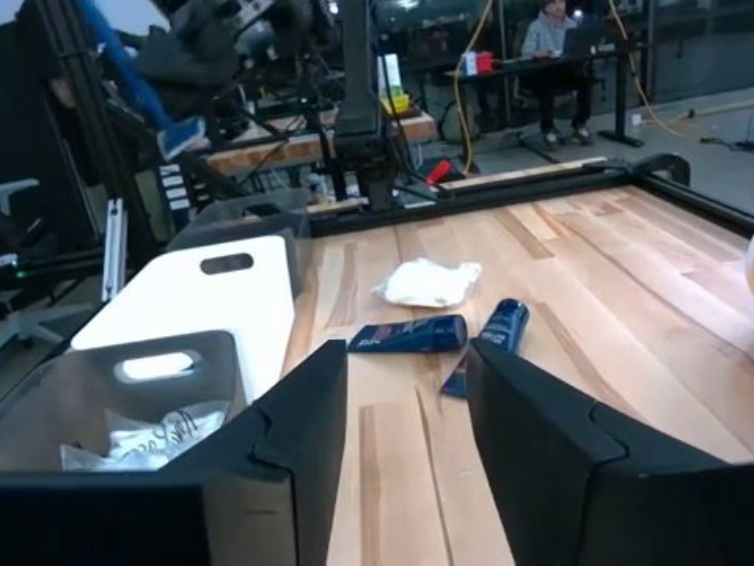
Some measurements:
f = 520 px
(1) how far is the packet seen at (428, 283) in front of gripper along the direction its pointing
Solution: 0.381 metres.
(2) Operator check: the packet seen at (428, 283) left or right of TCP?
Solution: Right.
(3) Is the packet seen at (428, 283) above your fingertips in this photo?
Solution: Yes.
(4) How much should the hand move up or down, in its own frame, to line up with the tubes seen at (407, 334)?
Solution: Down by 0.136 metres.
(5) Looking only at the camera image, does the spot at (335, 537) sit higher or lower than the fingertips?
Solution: Lower.
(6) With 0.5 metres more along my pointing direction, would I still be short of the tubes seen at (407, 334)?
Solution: No.
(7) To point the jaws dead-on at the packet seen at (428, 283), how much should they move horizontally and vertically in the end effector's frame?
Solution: Right by 0.046 metres, down by 0.122 metres.
